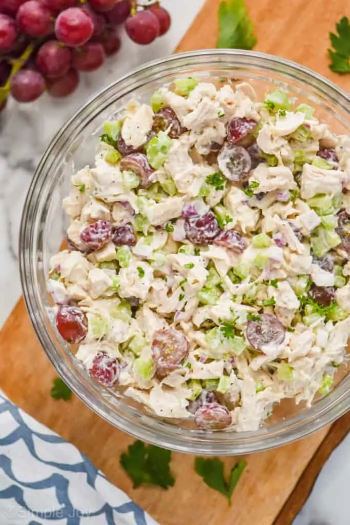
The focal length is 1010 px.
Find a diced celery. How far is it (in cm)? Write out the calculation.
Position in the image: (158, 149)
Edges: (152, 167), (164, 132)
Apparent size = √((164 − 152)² + (167 − 132)²) = 37 px
Actual size ≈ 1.9 cm
Distance from the camera = focal length × actual size ÷ apparent size = 1010 × 1.9 ÷ 37 = 51.9 cm
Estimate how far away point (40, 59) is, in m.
0.563
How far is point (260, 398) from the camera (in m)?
0.520
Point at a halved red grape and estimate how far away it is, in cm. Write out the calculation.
Position in the image: (168, 349)
Edges: (163, 373), (172, 328)
Apparent size = √((172 − 163)² + (373 − 328)²) = 46 px
Actual size ≈ 2.3 cm
Distance from the camera = focal length × actual size ÷ apparent size = 1010 × 2.3 ÷ 46 = 50.5 cm
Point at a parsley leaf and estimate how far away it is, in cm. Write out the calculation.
Position in the image: (147, 465)
Edges: (123, 452), (174, 479)
Apparent size = √((174 − 123)² + (479 − 452)²) = 58 px
Actual size ≈ 3.3 cm
Distance from the camera = focal length × actual size ÷ apparent size = 1010 × 3.3 ÷ 58 = 57.5 cm
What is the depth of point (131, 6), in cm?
57.2
